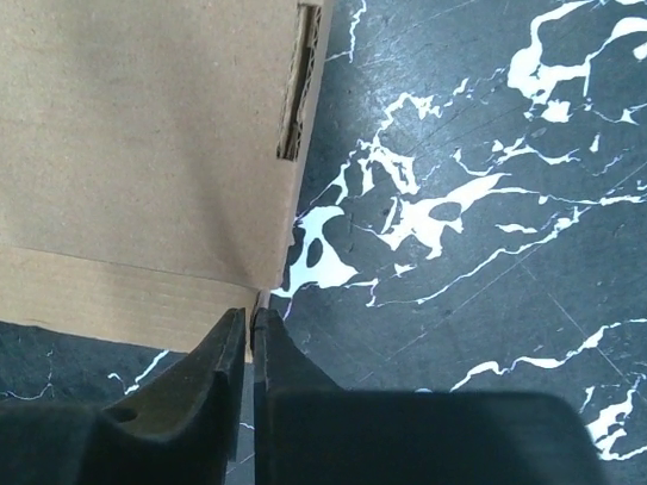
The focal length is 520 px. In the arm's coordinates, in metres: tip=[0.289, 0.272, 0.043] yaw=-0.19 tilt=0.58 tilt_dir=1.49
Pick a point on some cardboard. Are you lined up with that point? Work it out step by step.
Cardboard: at (41, 120)
Going straight down, the gripper lands at: (255, 288)
Offset right in the image: about -0.039 m
Offset up in the image: about 0.057 m
Image right, in the arm's axes = (cos(yaw), sin(yaw)) = (cos(-0.19), sin(-0.19)) = (0.982, -0.189)
Image up, in the arm's axes = (-sin(yaw), cos(yaw)) = (0.189, 0.982)
Move = offset right * image right + offset up * image up = -0.039 * (0.982, -0.189) + 0.057 * (0.189, 0.982) = (-0.028, 0.063) m
Goal = tip + move = (0.289, 0.272) + (-0.028, 0.063) = (0.261, 0.335) m
Length of the move = sqrt((-0.028)^2 + 0.063^2) = 0.069 m
Lined up (within 0.02 m)? 0.069 >= 0.02, so no
